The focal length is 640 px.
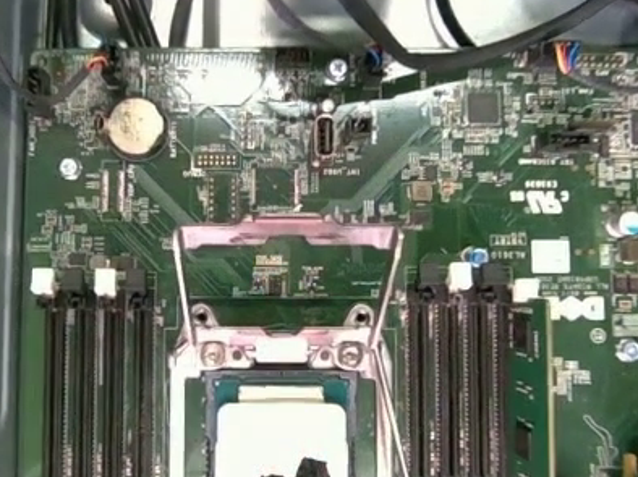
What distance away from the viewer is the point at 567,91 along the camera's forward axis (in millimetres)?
240

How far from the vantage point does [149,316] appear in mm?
218

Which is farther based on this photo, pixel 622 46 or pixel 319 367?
pixel 622 46

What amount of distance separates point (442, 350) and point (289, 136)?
0.092 metres

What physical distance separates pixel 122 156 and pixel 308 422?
4.44 inches

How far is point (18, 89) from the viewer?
7.74 inches

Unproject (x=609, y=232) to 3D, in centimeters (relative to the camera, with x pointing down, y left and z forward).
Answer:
(-0.2, -10.2, 23.8)

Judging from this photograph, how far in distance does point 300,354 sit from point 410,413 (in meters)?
0.043

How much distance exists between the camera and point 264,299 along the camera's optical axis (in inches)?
8.84

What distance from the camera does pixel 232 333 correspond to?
217 millimetres

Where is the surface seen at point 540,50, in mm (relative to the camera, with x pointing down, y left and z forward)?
(-67, -79, 239)

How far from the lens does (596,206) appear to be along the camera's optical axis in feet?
0.782

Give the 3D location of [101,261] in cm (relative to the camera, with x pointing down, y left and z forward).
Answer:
(0.8, 7.6, 21.9)

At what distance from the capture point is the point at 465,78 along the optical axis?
0.238m

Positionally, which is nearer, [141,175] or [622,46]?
[141,175]

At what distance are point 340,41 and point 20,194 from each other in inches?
5.18

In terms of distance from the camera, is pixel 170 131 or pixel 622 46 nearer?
pixel 170 131

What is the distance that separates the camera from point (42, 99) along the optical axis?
0.676 ft

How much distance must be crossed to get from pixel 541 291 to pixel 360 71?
10.1 centimetres

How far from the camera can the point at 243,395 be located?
0.215m
